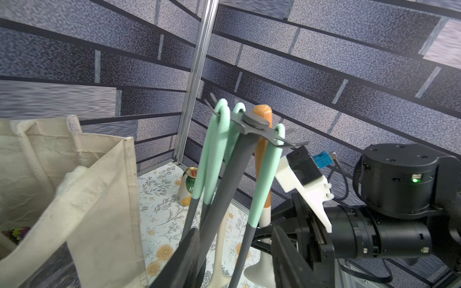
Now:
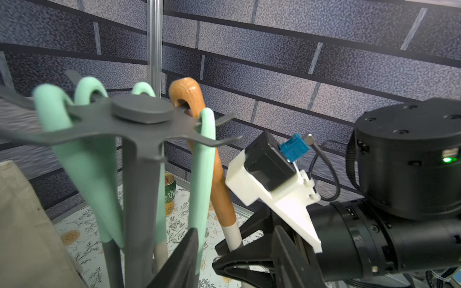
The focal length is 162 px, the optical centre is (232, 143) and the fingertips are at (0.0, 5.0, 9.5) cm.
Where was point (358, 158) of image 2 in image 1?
[362, 173]
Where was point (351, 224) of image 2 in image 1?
[352, 218]
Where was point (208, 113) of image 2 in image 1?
[281, 127]
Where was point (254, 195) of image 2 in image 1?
[292, 185]
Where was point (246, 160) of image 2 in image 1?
[289, 162]
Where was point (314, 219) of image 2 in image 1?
[326, 213]
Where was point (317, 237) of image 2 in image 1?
[329, 222]
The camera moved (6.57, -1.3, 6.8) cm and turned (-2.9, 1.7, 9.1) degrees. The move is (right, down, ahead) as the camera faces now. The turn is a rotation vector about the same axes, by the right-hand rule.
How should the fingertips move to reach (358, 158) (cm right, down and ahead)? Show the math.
Match in image 1: (362, 173)
Lens distortion: small, but non-square pixels can throw off triangulation
Estimated depth ≈ 12.8 cm
Right of the camera = (x − centre x) × depth / focal length = (358 − 232) × 12.8 / 162 = 10.0 cm
Down from the camera = (y − centre y) × depth / focal length = (158 − 143) × 12.8 / 162 = 1.2 cm
Offset = (right, down, depth) − fingertips = (10.0, 1.2, 12.8) − (0.0, 5.0, 9.5) = (10.0, -3.8, 3.3) cm
Would closing now pinch that exact spot? no
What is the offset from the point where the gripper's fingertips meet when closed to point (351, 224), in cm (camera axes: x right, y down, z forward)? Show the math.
Match in image 1: (352, 218)
Lens distortion: small
With the camera's turn undone = (352, 218) rotated by (2.9, -1.7, -9.1) degrees = (352, 188)
Disparity in y = 188 − 224 = -36 px
Pixels from centre = 188 − 143 = 45 px
Depth = (focal length × move down − pixels from centre × move ahead) / disparity = (162 × (-1.3) − 45 × 6.8) / (-36) = (-210.6 − 306) / (-36) = -516.6 / (-36) = 14.4 cm
Right of the camera ≈ 10.5 cm
Down from the camera ≈ 6.8 cm
Offset = (right, down, depth) − fingertips = (10.5, 6.8, 14.4) − (0.0, 5.0, 9.5) = (10.5, 1.8, 4.9) cm
Would closing now pinch that exact spot? no
